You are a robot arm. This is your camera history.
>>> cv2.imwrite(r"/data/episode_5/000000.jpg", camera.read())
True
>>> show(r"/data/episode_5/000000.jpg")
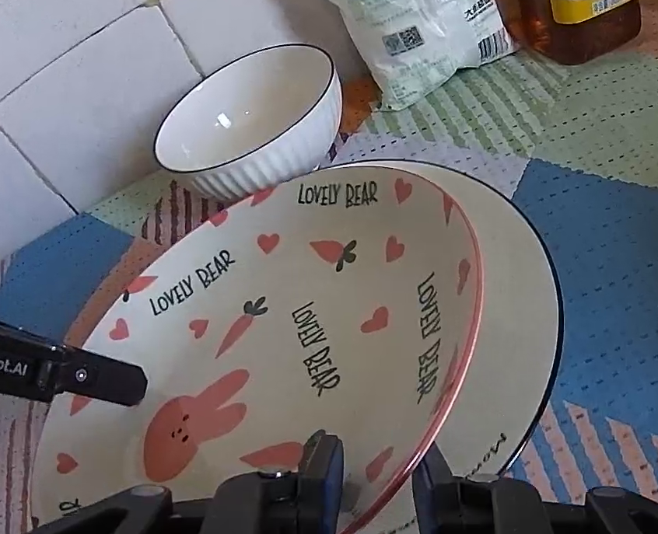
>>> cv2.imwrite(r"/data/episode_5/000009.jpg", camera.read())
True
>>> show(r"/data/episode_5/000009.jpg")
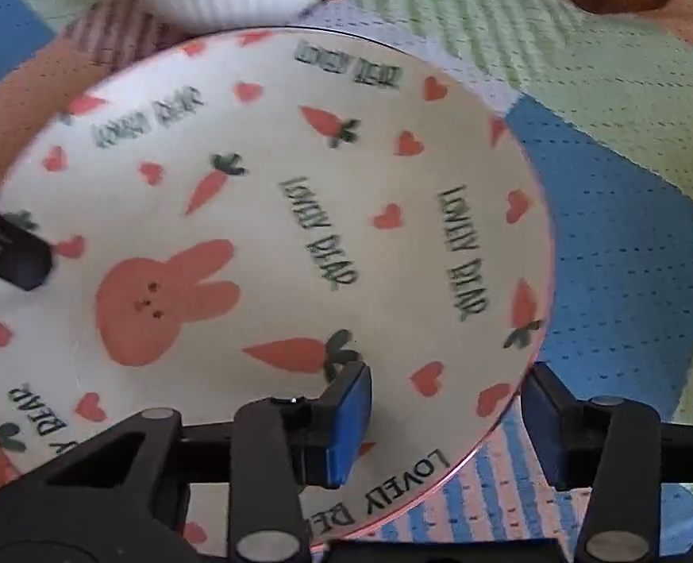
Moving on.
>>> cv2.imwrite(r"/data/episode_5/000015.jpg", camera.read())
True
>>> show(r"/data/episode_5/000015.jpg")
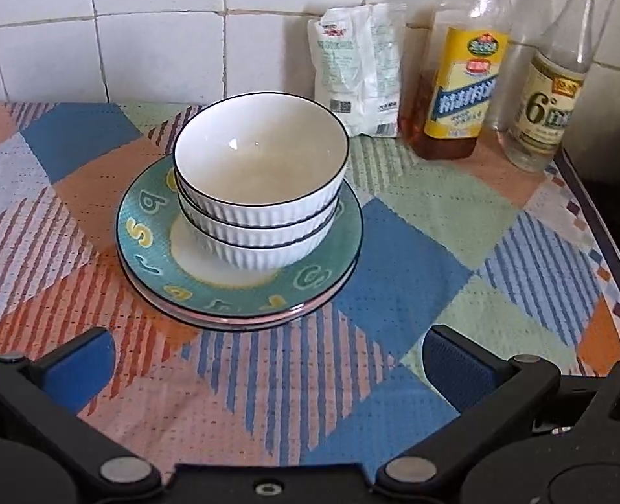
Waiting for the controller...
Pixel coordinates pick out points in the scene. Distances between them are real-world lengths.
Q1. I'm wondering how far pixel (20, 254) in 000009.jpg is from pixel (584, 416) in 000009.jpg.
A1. ~170 millimeters.

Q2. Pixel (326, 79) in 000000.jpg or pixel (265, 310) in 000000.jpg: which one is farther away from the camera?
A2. Pixel (326, 79) in 000000.jpg.

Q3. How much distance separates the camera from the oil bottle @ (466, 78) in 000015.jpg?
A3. ~461 millimeters.

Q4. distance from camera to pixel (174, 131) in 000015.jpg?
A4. ~527 millimeters.

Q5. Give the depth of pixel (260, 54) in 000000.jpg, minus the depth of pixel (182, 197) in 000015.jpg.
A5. 52 millimeters.

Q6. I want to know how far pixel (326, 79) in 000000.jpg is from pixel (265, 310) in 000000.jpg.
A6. ~166 millimeters.

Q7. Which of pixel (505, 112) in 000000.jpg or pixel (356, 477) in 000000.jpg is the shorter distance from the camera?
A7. Pixel (356, 477) in 000000.jpg.

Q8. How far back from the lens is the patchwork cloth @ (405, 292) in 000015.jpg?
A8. ~416 millimeters.

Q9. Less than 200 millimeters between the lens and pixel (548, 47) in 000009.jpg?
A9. No.

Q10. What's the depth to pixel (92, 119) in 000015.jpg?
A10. ~530 millimeters.

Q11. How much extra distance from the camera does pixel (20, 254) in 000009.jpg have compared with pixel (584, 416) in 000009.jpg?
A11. ~78 millimeters.

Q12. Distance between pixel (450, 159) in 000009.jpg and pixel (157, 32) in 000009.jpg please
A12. ~200 millimeters.

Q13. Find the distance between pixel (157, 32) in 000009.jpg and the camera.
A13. ~297 millimeters.

